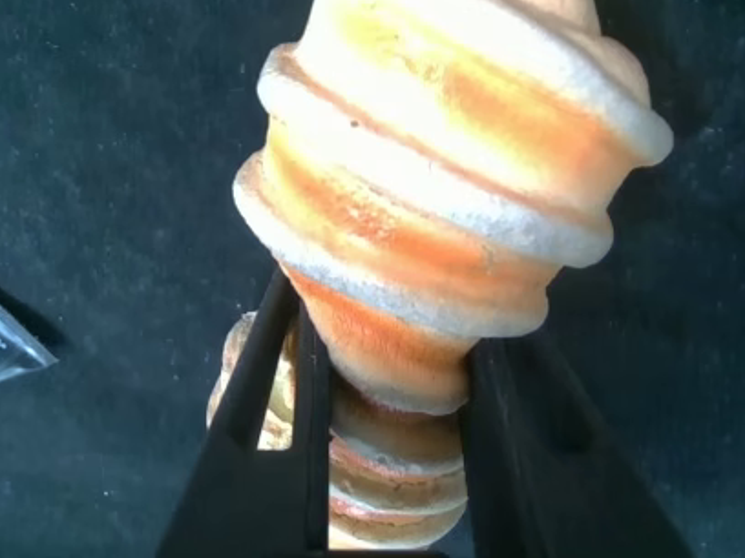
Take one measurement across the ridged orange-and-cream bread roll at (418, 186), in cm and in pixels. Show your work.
Actual span ≈ 5.0 cm
Opposite edges: (258, 86), (556, 272)
Span in the image = √((556 - 258)² + (272 - 86)²) = 351 px
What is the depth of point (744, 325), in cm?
12.1
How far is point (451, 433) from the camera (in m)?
0.105
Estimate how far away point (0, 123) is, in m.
0.120
